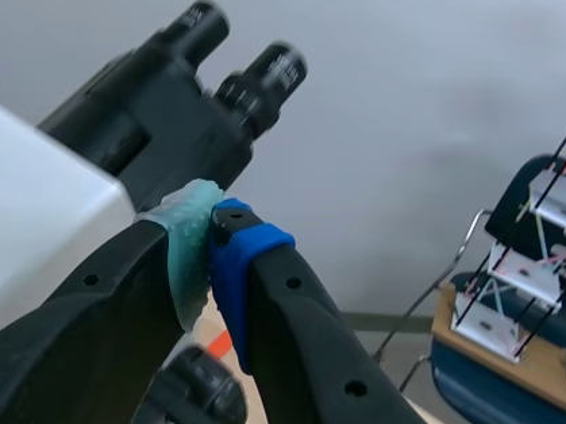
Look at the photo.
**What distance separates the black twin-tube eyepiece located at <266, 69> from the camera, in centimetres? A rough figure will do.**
approximately 28cm

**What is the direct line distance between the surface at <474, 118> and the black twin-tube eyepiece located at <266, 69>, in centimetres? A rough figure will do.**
approximately 113cm

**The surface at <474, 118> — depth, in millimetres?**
approximately 1297mm

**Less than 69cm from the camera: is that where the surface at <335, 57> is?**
no

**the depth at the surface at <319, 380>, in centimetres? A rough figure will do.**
approximately 7cm

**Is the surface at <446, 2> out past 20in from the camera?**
yes

